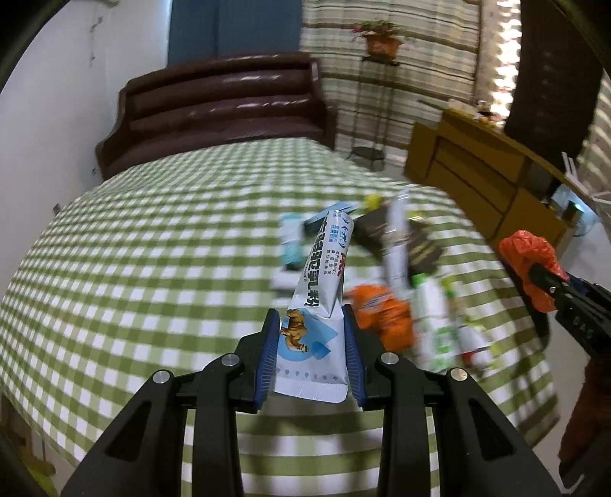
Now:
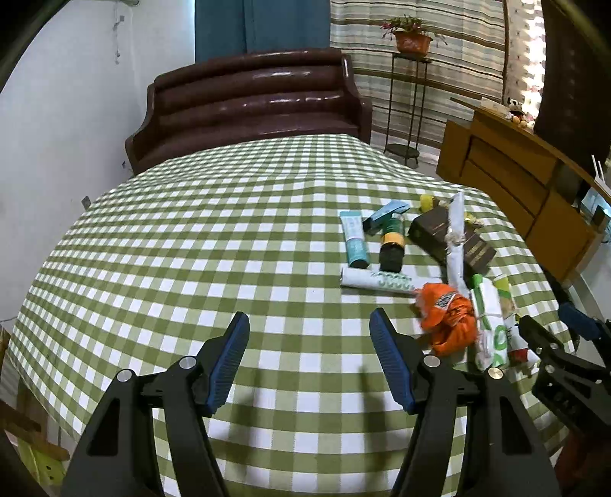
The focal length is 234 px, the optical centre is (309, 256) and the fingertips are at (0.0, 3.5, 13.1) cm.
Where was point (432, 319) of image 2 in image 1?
[361, 322]
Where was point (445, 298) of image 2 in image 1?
[374, 300]
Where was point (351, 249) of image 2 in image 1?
[285, 253]
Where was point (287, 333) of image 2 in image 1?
[220, 336]
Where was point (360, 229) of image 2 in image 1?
[298, 232]
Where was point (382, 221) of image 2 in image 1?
[321, 224]
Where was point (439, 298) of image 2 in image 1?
[368, 300]
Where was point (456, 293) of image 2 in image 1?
[389, 295]
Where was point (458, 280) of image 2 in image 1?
[393, 281]
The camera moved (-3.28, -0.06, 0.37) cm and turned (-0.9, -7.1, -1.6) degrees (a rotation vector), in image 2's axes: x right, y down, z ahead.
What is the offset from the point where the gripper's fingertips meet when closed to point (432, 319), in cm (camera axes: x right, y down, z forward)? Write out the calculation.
In image 1: (361, 322)
Lens distortion: too large to triangulate
Depth by eye ≈ 14.1 cm
Right of the camera ≈ 8.4 cm
Down from the camera ≈ 4.3 cm
From the fingertips = (right, down, depth) - fingertips = (8.4, 4.3, 14.1) - (0.0, 3.5, 13.1) = (8.4, 0.8, 1.0) cm
Between the fingers? no
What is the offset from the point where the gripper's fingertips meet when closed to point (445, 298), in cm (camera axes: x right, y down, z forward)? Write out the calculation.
In image 1: (374, 300)
Lens distortion: too large to triangulate
Depth by eye ≈ 14.1 cm
Right of the camera ≈ 9.4 cm
Down from the camera ≈ 2.9 cm
From the fingertips = (right, down, depth) - fingertips = (9.4, 2.9, 14.1) - (0.0, 3.5, 13.1) = (9.4, -0.6, 1.0) cm
Between the fingers? no
